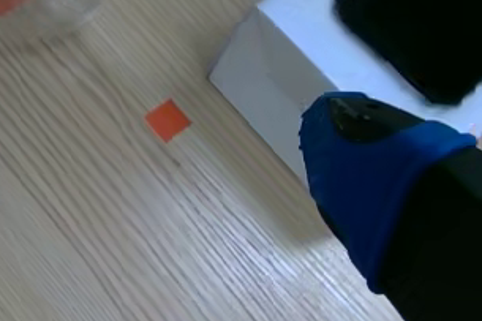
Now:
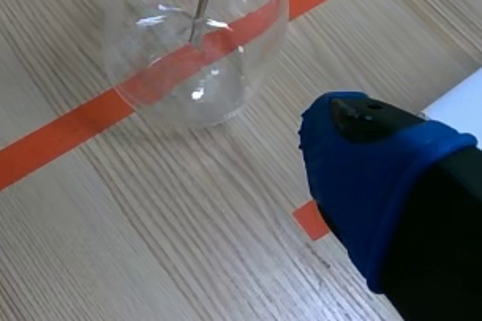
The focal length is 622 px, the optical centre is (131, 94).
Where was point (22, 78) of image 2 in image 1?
out of view
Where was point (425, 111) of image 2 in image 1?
[258, 6]
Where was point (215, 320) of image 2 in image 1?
[68, 221]
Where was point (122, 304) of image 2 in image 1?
out of view
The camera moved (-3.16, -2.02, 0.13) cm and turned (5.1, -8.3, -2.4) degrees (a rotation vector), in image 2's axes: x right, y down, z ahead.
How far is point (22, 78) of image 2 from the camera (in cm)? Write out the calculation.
Same point in image 1: out of view, so can't triangulate
Depth ≈ 35.6 cm
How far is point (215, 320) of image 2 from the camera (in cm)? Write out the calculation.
Same point in image 1: (68, 221)
Lens distortion: small
With the camera's turn undone = (68, 221) rotated by (-5.1, 8.3, 2.4) degrees = (151, 278)
Shift in x = 151 - 215 = -64 px
Pixels from centre = 151 - 131 = 20 px
Depth = (focal length * move right - pixels from centre * move ahead) / shift = (622 * (-3.16) - 20 * 0.13) / (-64) = (-1965.52 - 2.6) / (-64) = -1968.12 / (-64) = 30.8 cm
